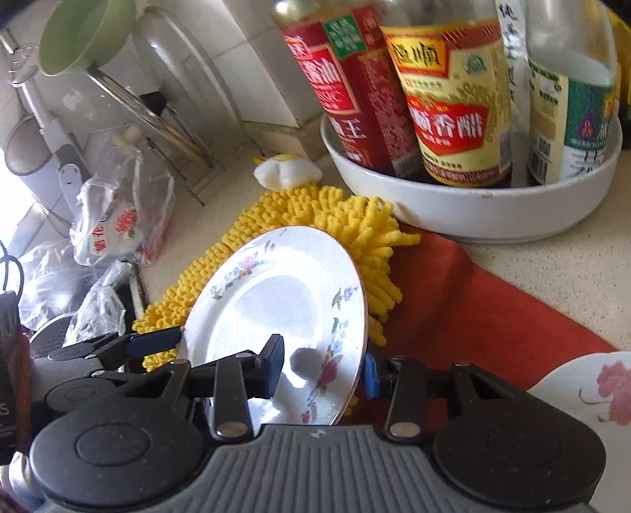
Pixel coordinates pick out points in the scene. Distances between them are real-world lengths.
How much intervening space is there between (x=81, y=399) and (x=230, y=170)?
1.201 ft

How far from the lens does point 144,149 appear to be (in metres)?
0.326

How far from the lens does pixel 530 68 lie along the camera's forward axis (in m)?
0.103

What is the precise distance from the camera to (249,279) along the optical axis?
199mm

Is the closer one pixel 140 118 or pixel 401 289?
pixel 401 289

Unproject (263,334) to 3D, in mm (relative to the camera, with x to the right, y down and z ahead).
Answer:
(-33, 36, 172)

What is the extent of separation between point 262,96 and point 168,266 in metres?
0.248

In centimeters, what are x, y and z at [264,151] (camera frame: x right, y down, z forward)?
(-7.7, -17.6, 39.5)

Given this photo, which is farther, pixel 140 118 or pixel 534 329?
pixel 140 118

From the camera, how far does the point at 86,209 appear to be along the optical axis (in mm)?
245

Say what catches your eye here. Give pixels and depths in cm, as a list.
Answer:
- red cloth (473, 300): 16.9 cm

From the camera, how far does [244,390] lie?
2.90 inches

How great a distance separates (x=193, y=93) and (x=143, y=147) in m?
0.111

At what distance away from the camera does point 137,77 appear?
0.318 metres

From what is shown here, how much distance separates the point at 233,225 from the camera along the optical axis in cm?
32.6

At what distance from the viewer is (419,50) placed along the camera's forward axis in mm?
99

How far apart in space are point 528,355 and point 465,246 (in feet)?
0.297

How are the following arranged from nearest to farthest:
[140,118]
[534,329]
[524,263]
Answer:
[534,329], [524,263], [140,118]
